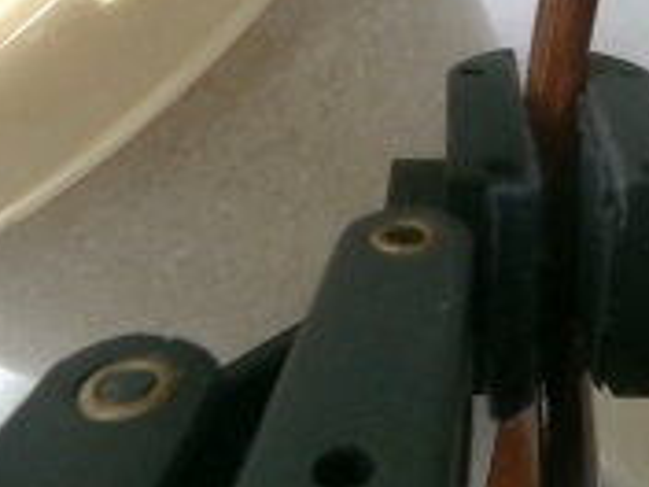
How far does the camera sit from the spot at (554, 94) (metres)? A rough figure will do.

0.10 m.

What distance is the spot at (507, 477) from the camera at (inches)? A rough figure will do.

4 in.

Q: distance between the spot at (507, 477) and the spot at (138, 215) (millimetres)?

87 mm.

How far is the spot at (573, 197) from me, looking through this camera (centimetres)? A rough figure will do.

10 cm.

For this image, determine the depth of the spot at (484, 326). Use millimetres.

87 mm.

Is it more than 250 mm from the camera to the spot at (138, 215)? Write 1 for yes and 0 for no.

0

